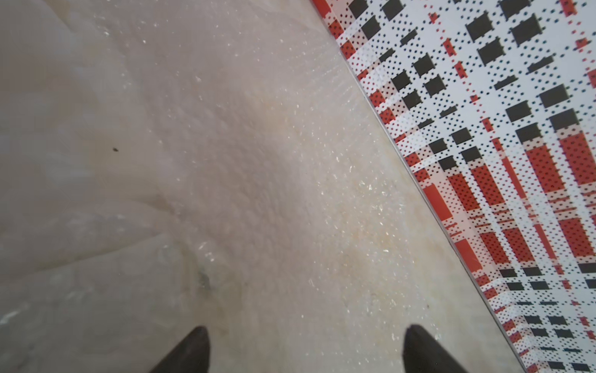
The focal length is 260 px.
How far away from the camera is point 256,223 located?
0.180 m

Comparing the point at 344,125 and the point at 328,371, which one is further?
the point at 344,125

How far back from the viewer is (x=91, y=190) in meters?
0.127

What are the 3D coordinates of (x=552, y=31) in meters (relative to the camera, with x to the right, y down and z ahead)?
(0.271, -0.154, 0.268)

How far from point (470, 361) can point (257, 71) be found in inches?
16.13

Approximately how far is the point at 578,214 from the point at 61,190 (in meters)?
0.535

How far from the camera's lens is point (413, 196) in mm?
358

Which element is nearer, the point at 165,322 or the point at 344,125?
the point at 165,322

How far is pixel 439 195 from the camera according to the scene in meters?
0.427

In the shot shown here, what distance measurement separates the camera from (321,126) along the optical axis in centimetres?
26.9

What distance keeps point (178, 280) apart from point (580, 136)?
17.43 inches

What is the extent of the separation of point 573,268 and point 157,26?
23.26 inches

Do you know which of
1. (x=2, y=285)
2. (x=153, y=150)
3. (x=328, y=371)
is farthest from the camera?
(x=328, y=371)

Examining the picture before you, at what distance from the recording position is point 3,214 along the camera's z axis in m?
0.106

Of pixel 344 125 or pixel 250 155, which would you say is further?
pixel 344 125

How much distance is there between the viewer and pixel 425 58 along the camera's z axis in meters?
0.343

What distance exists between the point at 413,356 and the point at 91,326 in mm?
128

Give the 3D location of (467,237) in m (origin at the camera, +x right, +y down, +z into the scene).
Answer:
(0.298, 0.084, 0.438)

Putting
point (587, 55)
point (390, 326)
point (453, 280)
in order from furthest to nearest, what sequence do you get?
point (453, 280), point (587, 55), point (390, 326)

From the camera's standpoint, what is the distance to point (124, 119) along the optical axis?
14.9 cm

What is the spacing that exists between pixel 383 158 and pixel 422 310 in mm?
173

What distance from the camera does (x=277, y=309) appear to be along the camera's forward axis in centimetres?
16.7

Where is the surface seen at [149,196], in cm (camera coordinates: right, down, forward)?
(-8.1, 0.6, 14.2)
